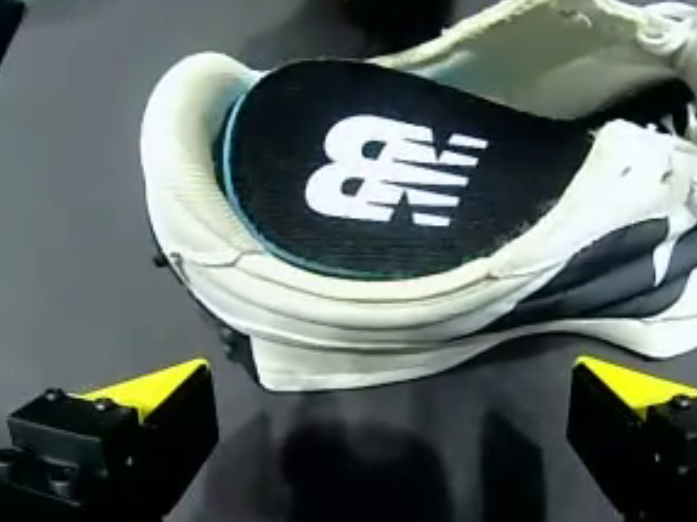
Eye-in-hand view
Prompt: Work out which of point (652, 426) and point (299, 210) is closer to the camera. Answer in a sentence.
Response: Of the two, point (652, 426) and point (299, 210), the one nearest the camera is point (652, 426).

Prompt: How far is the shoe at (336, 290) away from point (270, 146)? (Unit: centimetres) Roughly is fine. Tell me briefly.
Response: Straight-line distance, the shoe at (336, 290) to point (270, 146): 4 cm.

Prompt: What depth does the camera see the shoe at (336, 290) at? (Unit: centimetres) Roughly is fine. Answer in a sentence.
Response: Relative to the camera, the shoe at (336, 290) sits at a depth of 12 cm.

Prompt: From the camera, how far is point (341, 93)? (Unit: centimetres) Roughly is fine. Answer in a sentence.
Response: By my estimate, point (341, 93) is 13 cm from the camera.

